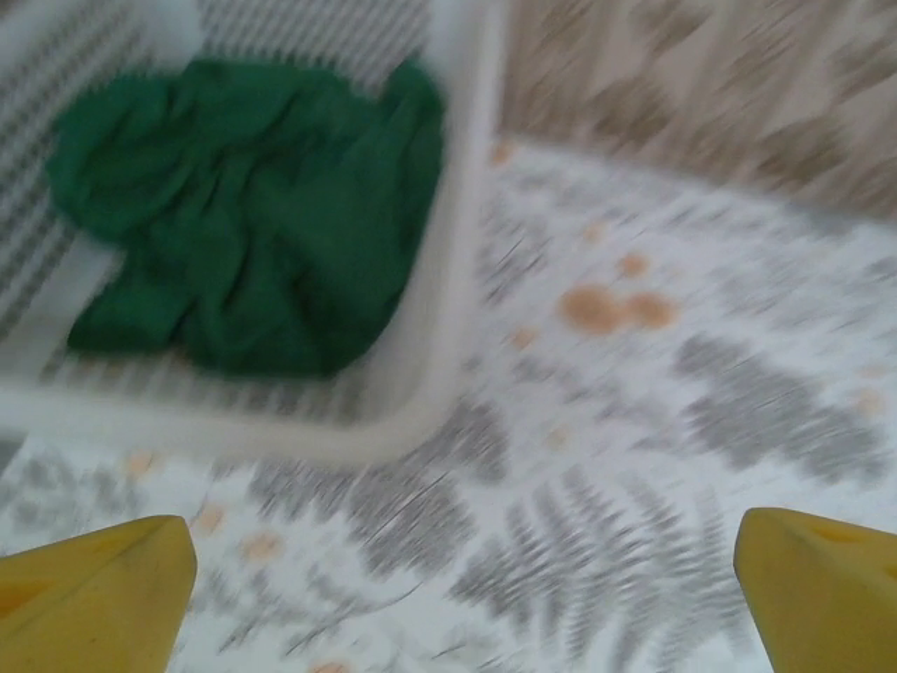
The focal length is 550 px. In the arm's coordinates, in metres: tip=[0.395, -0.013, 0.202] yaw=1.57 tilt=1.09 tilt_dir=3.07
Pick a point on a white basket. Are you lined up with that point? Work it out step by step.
White basket: pixel (452, 265)
Going straight down, the gripper lands at: (410, 657)
Gap right in the picture ≈ 0.005 m
Gap up in the picture ≈ 0.123 m
Picture right, in the arm's axes = (cos(yaw), sin(yaw)) = (cos(1.57), sin(1.57)) = (0.001, 1.000)
Picture up, in the arm's axes = (-sin(yaw), cos(yaw)) = (-1.000, 0.001)
Move = gap right × picture right + gap up × picture up = 0.005 × (0.001, 1.000) + 0.123 × (-1.000, 0.001) = (-0.123, 0.005) m
Goal = tip + move = (0.395, -0.013) + (-0.123, 0.005) = (0.272, -0.008) m
Length of the move = √((-0.123)² + 0.005²) = 0.123 m
Lined up (within 0.02 m)? 0.123 ≥ 0.02, so no
